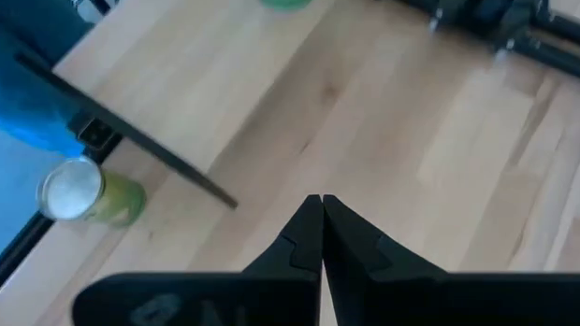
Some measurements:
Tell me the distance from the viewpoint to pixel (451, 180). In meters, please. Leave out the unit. 0.395
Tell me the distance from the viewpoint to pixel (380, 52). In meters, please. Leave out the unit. 0.453
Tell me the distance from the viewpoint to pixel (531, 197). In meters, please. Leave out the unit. 0.385
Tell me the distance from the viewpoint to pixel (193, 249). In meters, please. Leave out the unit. 0.383
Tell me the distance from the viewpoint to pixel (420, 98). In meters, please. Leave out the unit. 0.429
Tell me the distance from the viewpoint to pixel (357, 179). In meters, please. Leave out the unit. 0.400
